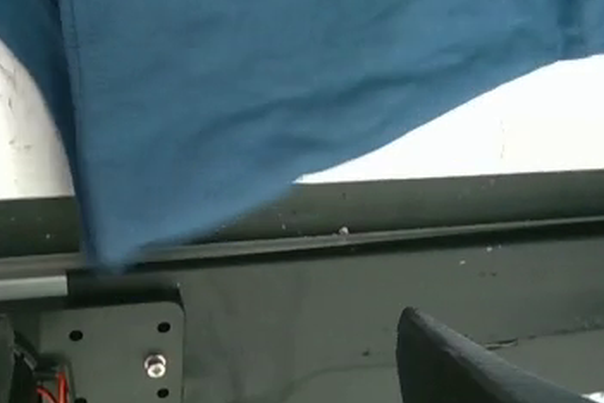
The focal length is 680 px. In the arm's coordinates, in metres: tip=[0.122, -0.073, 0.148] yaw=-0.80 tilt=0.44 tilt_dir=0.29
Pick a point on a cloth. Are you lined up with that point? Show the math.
Cloth: at (262, 0)
Going straight down, the gripper lands at: (132, 135)
Offset right in the picture ≈ 0.055 m
Offset up in the picture ≈ 0.047 m
Picture right, in the arm's axes = (cos(yaw), sin(yaw)) = (cos(-0.80), sin(-0.80)) = (0.697, -0.717)
Picture up, in the arm's axes = (-sin(yaw), cos(yaw)) = (0.717, 0.697)
Move = offset right * picture right + offset up * picture up = 0.055 * (0.697, -0.717) + 0.047 * (0.717, 0.697) = (0.072, -0.007) m
Goal = tip + move = (0.122, -0.073) + (0.072, -0.007) = (0.194, -0.080) m
Length of the move = sqrt(0.072^2 + (-0.007)^2) = 0.072 m
Lined up (within 0.02 m)? 0.072 >= 0.02, so no
